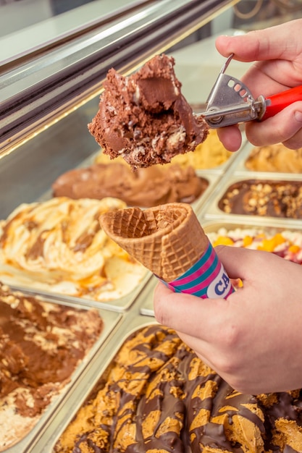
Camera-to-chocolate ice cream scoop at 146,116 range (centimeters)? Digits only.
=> 45.1
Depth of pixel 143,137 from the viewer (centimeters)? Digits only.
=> 46.3
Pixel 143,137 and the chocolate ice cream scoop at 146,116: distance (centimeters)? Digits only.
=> 1.7
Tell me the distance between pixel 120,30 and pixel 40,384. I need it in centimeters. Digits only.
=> 33.3
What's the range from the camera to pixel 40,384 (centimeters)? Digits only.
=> 64.3
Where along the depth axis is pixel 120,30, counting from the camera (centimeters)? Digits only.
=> 59.0
